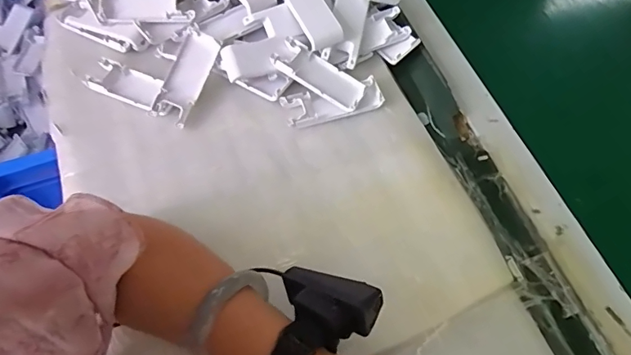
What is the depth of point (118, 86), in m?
0.48
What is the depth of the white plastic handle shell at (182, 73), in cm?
48.3
